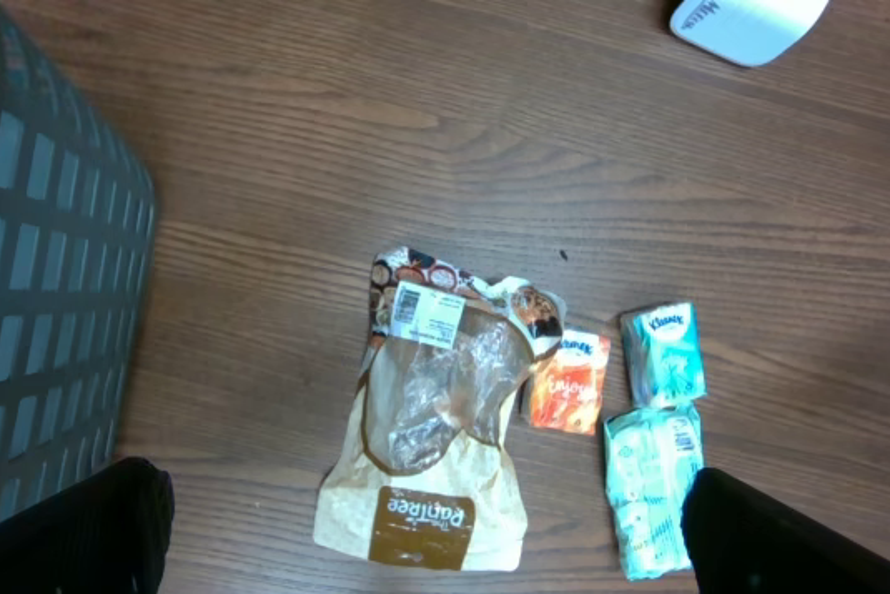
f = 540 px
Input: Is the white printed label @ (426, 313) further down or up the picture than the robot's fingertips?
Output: up
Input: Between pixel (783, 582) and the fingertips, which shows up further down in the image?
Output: pixel (783, 582)
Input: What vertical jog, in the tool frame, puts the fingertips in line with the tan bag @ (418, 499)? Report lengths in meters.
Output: down by 0.217
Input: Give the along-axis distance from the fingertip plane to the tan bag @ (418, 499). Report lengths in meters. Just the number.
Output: 0.205
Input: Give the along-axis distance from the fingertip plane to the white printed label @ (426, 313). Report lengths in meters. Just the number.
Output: 0.264
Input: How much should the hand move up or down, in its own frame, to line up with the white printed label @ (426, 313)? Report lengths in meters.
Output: down by 0.102
